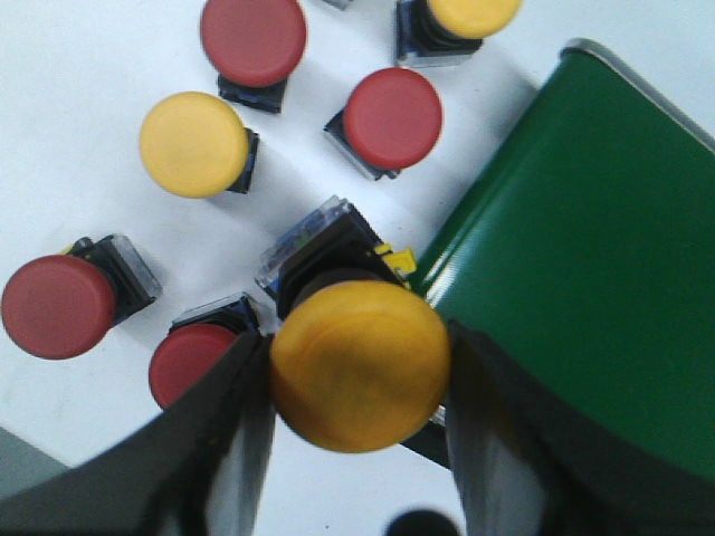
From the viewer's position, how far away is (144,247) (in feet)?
0.892

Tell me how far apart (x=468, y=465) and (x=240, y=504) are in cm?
4.4

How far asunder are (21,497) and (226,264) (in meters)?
0.219

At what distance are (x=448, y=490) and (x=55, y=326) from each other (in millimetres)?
219

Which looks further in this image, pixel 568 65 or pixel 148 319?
pixel 148 319

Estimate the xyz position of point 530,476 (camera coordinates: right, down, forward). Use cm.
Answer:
(2.4, 3.3, 7.8)

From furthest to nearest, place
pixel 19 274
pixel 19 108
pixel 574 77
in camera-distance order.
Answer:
pixel 19 108, pixel 574 77, pixel 19 274

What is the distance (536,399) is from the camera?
90 millimetres

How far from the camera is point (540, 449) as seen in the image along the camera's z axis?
0.075m

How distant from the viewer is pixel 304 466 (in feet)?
0.962

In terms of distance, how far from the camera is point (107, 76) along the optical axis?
263mm

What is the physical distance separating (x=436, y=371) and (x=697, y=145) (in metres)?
0.183

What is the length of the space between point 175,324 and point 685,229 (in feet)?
0.745

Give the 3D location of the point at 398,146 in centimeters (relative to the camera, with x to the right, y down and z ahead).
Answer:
(1.5, -3.7, 21.0)

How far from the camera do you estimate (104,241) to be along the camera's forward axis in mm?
242

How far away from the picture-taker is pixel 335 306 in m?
0.112

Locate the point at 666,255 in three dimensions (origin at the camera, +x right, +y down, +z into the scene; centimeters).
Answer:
(13.0, 0.5, 23.4)

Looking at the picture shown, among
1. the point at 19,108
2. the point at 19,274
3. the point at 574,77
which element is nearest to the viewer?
the point at 19,274

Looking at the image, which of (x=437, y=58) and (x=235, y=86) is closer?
(x=235, y=86)

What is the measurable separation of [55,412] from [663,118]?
31.0cm

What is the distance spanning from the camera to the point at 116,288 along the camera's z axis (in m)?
0.230

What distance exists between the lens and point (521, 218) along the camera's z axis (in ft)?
0.733

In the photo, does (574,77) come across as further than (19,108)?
No
